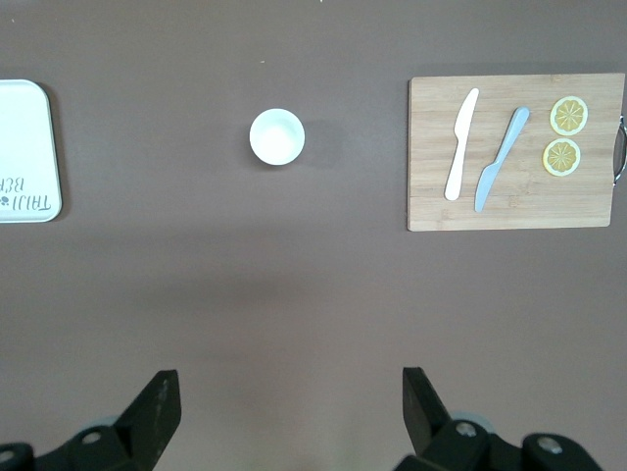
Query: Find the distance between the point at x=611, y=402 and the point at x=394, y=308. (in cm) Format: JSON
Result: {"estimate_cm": 43.5}
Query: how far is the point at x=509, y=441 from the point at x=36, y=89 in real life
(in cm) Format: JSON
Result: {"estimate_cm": 99.8}
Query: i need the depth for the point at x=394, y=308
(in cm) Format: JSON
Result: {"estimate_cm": 64.8}
